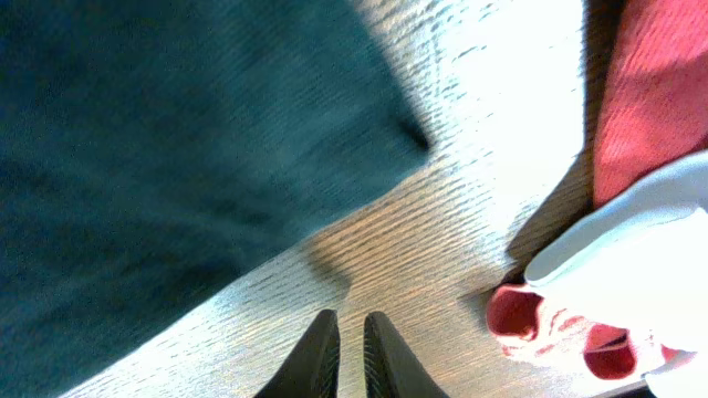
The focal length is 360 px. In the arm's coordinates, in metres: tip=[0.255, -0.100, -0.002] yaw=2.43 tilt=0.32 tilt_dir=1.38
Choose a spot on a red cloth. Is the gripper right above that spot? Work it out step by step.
Red cloth: pixel (653, 132)
Going straight down, the gripper lands at: (344, 297)
Offset right in the image ≈ 0.059 m
Offset up in the image ≈ 0.054 m
Image right, in the arm's axes = (cos(yaw), sin(yaw)) = (cos(2.43), sin(2.43)) = (-0.757, 0.653)
Image up, in the arm's axes = (-sin(yaw), cos(yaw)) = (-0.653, -0.757)
Move = offset right × image right + offset up × image up = 0.059 × (-0.757, 0.653) + 0.054 × (-0.653, -0.757) = (-0.080, -0.002) m
New position = tip + move = (0.255, -0.100) + (-0.080, -0.002) = (0.175, -0.102) m
Distance to move = √((-0.080)² + (-0.002)²) = 0.080 m
Lined up (within 0.02 m)? 0.080 ≥ 0.02, so no
